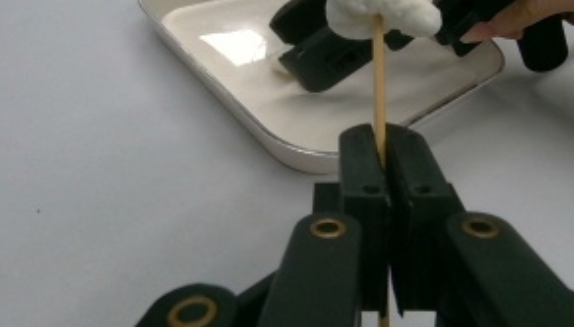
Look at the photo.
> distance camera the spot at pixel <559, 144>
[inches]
approx. 7.8 inches
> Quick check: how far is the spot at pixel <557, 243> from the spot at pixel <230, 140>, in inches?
approx. 5.3 inches
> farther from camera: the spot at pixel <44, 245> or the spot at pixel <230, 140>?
the spot at pixel <230, 140>
